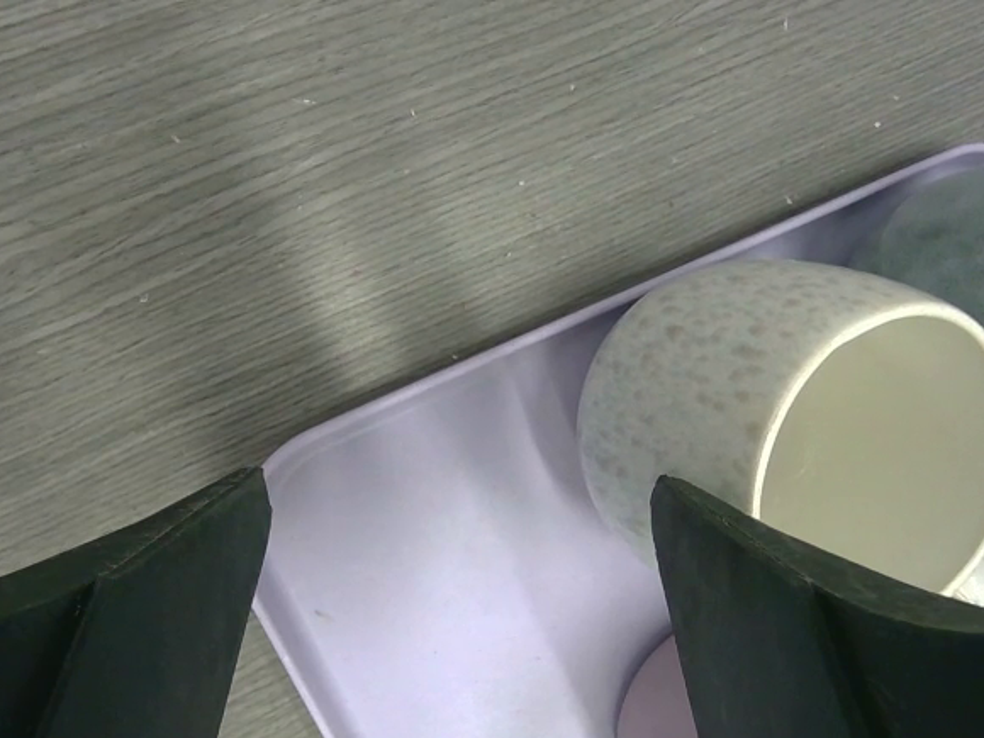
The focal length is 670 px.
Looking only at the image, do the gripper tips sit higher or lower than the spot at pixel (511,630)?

Higher

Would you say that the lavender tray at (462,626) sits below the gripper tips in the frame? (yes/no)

Yes

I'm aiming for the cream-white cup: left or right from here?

Right

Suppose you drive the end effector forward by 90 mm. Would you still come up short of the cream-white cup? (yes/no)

No

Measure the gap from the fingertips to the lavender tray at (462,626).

Roughly 90 mm

